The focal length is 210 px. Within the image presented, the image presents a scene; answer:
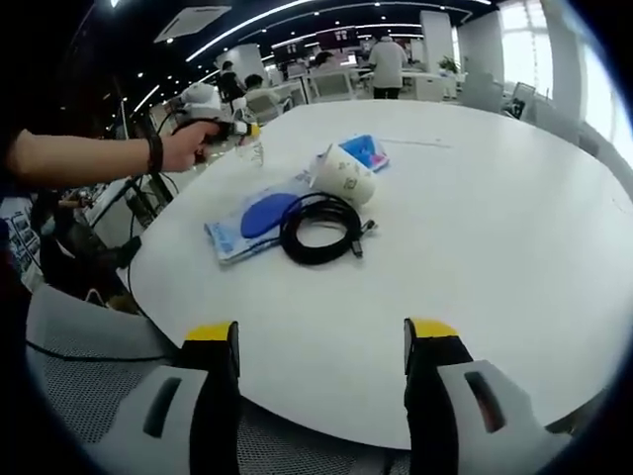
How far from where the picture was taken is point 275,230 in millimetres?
306

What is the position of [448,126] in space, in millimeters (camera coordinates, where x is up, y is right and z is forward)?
(349, 414, 515)

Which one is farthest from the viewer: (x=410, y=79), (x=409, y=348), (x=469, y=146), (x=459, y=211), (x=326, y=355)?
(x=410, y=79)

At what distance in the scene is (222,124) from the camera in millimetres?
314

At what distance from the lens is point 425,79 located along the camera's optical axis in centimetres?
196.8

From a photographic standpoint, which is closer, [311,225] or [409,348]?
[409,348]

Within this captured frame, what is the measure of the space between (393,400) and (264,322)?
0.15 m

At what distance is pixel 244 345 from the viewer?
0.19m

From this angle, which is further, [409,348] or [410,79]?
[410,79]

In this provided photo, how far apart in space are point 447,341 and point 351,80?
2545mm

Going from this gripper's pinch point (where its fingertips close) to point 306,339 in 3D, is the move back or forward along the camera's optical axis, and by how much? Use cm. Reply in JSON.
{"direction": "forward", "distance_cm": 6.1}

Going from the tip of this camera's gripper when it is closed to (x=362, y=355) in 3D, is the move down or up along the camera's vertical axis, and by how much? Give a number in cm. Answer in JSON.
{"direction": "down", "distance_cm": 5.6}

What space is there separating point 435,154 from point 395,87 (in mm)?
2466

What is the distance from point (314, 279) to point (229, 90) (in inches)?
146.69

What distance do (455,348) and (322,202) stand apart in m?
0.26

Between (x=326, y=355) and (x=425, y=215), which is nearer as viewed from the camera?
(x=326, y=355)

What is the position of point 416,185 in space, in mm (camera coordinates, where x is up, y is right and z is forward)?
(83, 165, 323)

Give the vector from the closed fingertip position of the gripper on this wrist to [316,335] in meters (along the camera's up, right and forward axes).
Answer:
(-0.045, -0.015, 0.062)

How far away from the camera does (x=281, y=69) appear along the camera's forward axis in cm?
290.8

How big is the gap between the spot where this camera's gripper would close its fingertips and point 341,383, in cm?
8.0

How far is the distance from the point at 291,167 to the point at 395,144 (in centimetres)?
25.5

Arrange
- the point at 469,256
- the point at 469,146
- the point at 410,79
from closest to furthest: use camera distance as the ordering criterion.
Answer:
the point at 469,256, the point at 469,146, the point at 410,79

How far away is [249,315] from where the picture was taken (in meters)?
0.22

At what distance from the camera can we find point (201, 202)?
0.45 meters

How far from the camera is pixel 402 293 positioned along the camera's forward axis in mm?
202

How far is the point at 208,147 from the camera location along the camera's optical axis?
1.062 feet

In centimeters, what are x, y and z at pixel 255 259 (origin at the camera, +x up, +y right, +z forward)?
(-3.5, -8.8, 27.9)
